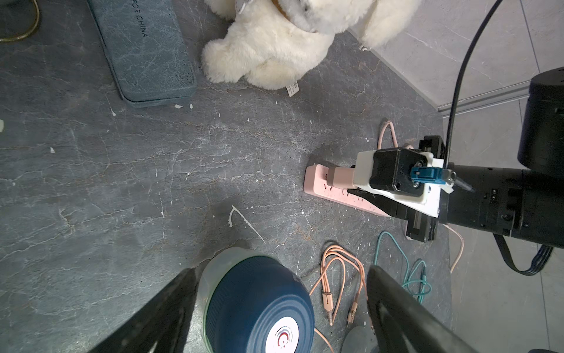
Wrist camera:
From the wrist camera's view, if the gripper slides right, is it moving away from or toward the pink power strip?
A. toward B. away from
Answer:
A
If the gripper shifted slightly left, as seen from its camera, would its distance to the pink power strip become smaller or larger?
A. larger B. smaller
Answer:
A
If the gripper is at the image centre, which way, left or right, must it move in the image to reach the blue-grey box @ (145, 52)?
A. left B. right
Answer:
A
